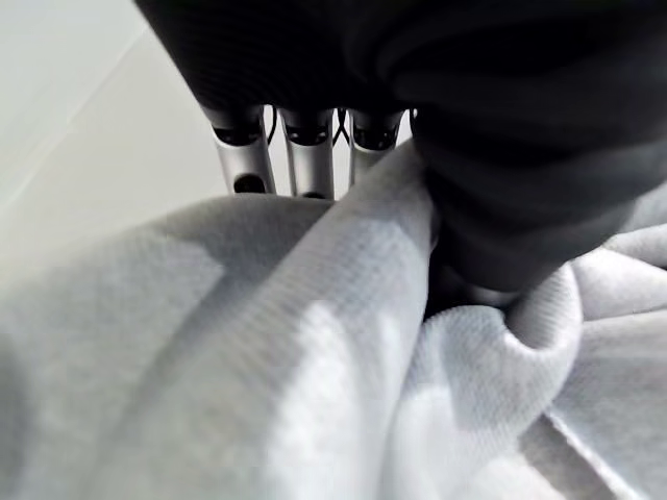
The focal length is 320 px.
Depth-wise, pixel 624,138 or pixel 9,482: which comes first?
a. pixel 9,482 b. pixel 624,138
b. pixel 624,138

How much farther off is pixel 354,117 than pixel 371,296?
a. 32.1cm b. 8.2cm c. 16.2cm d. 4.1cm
d. 4.1cm

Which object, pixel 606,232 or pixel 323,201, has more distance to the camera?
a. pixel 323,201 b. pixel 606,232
a. pixel 323,201

